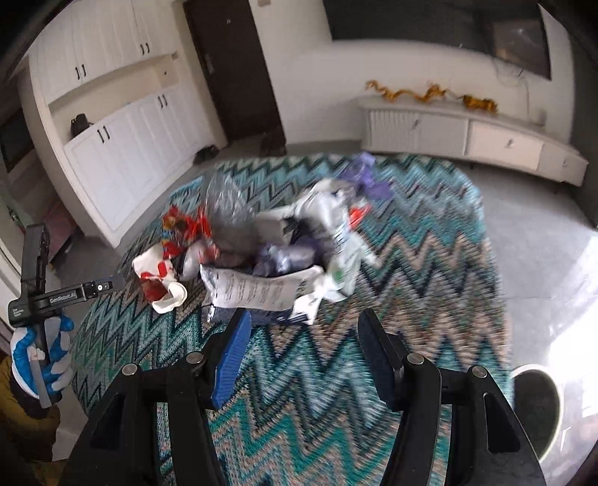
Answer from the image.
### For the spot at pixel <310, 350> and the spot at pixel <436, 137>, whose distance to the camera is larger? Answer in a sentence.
That would be the spot at pixel <436, 137>.

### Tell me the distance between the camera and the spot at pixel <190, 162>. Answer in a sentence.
The spot at pixel <190, 162> sits about 208.3 centimetres away.

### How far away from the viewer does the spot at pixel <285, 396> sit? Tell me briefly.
Close to 16.4 centimetres.

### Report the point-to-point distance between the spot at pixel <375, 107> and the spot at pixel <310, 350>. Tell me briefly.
Looks like 124.7 centimetres.

